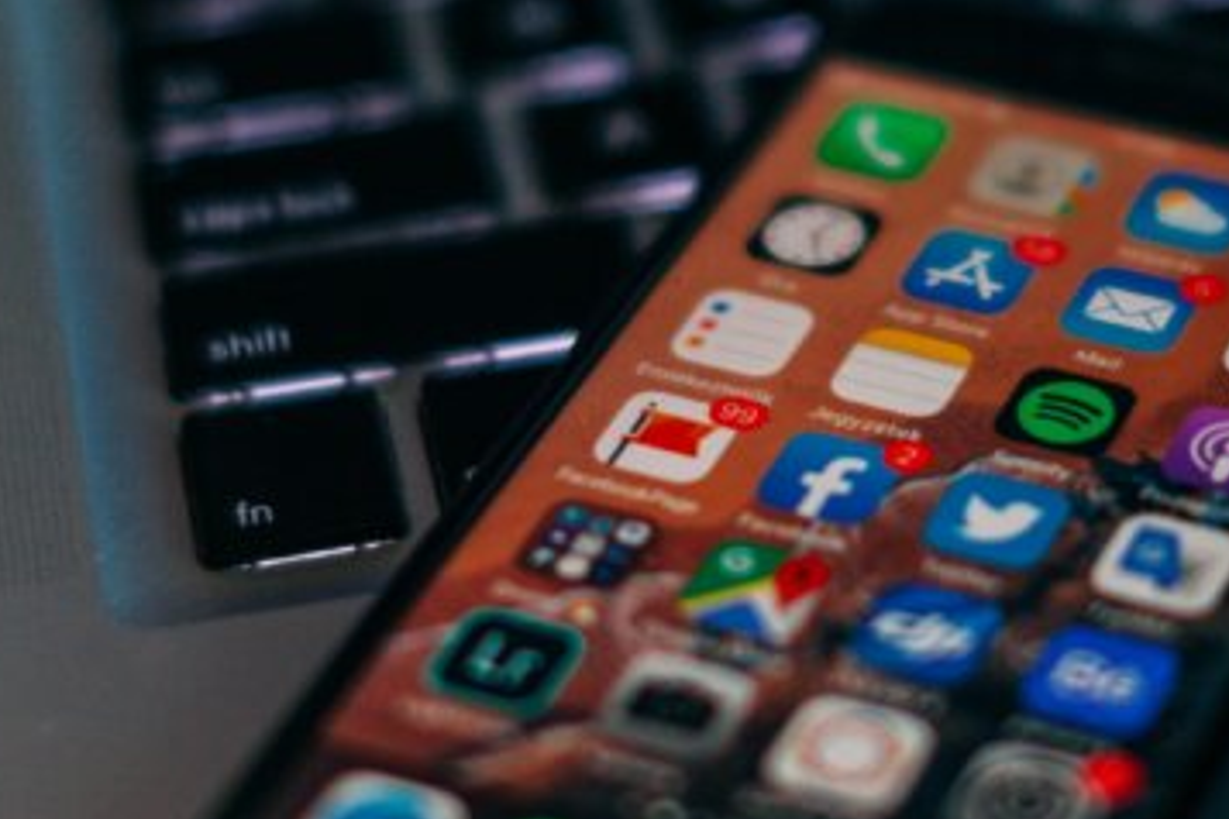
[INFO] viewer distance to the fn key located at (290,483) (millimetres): 394
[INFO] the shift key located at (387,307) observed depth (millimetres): 409
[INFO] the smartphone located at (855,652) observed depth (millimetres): 365
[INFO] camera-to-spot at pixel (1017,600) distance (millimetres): 369
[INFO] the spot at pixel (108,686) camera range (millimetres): 379
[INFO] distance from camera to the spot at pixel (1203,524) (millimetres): 376
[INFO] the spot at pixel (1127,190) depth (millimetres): 408
